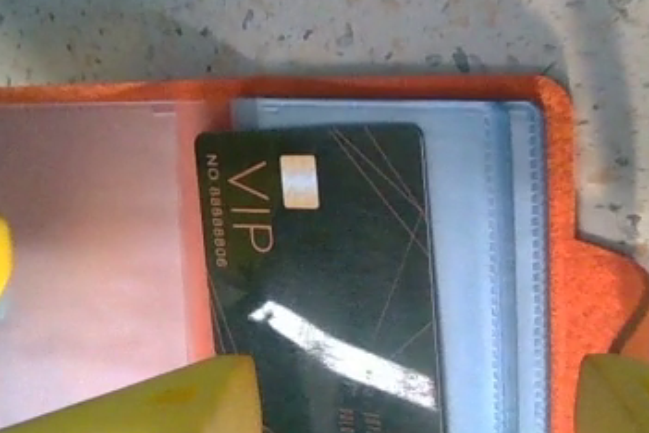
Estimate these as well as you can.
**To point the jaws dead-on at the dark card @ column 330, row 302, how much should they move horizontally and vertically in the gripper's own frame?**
left 0.7 inches and down 1.0 inches

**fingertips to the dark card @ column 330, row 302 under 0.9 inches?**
no

